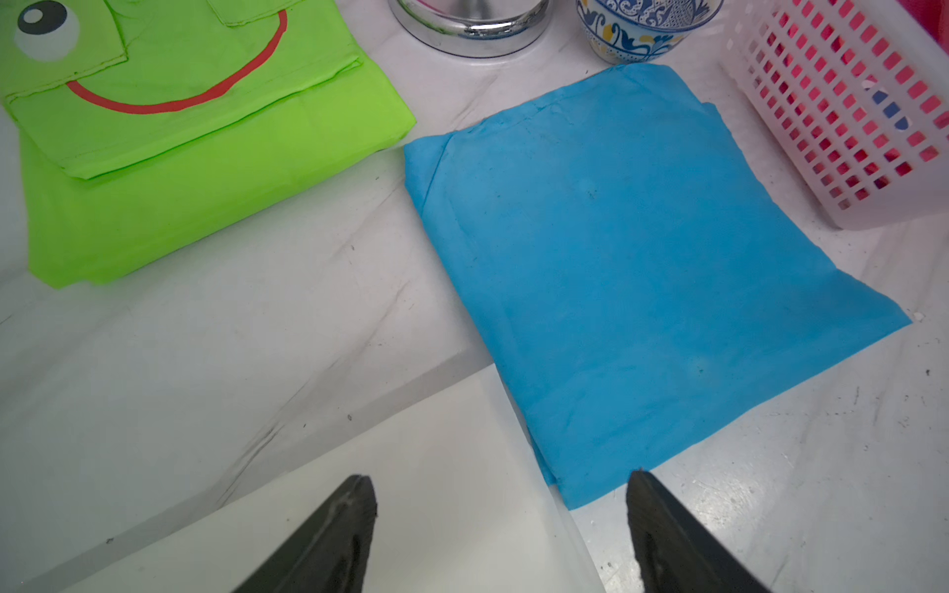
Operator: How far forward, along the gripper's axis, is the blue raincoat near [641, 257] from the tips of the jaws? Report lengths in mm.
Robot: 135 millimeters
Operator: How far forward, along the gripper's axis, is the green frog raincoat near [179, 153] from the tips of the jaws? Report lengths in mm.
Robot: 151 millimeters
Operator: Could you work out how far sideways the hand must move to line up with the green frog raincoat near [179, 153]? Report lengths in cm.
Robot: 18.4 centimeters to the left
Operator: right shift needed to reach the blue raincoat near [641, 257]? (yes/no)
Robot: yes
